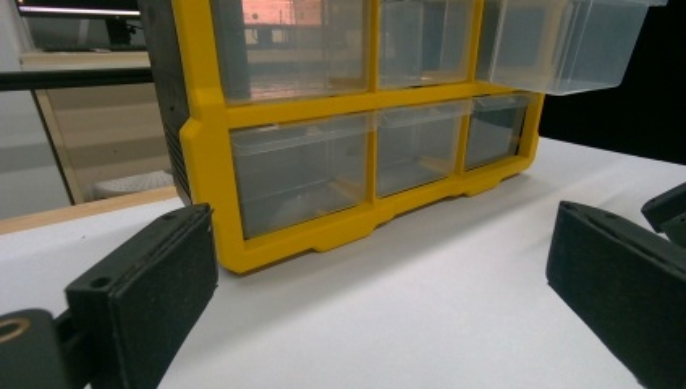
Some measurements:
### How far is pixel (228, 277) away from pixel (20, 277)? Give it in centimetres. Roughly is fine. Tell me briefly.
Just about 15 cm.

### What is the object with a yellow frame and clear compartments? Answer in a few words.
A drawer organizer

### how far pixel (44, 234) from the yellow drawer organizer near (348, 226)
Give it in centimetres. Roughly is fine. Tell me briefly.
Estimated: 27 cm.

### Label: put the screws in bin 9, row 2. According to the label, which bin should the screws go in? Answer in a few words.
Bin 9

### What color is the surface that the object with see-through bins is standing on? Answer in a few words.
White

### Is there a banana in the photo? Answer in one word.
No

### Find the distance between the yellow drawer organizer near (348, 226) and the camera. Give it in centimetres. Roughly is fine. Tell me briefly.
About 29 cm from the camera.

